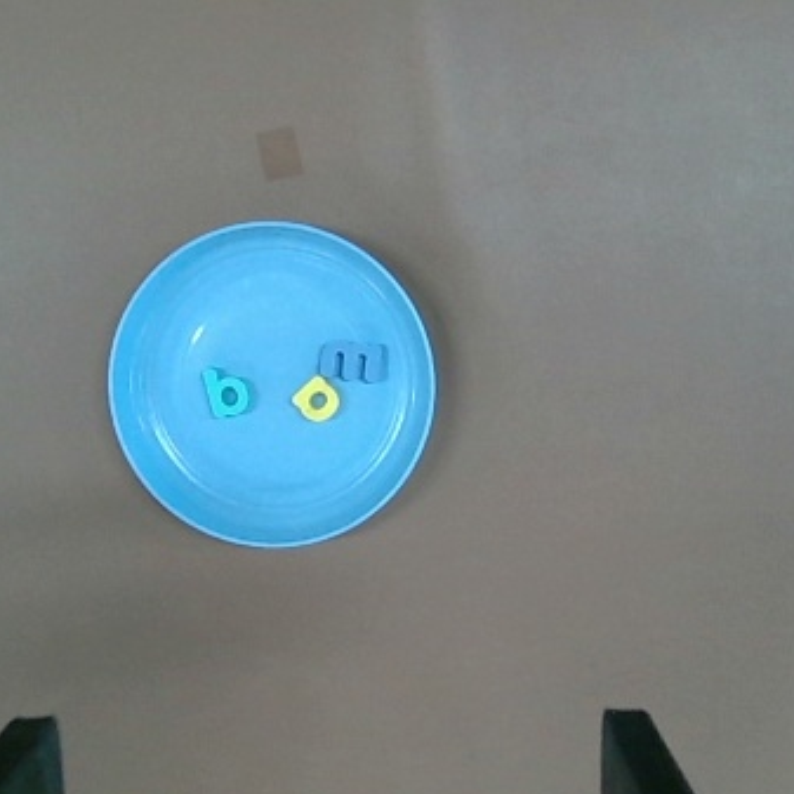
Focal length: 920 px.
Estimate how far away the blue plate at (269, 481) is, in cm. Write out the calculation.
Physical size ~ 19.9 cm
Opposite edges: (109, 385), (437, 385)
Size in the image = 437 - 109 = 328 px
Distance = focal length * physical size / size in the image = 920 * 19.9 / 328 = 55.8 cm
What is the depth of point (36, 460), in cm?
58.3
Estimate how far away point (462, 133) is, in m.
0.56
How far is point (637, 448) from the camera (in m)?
0.58
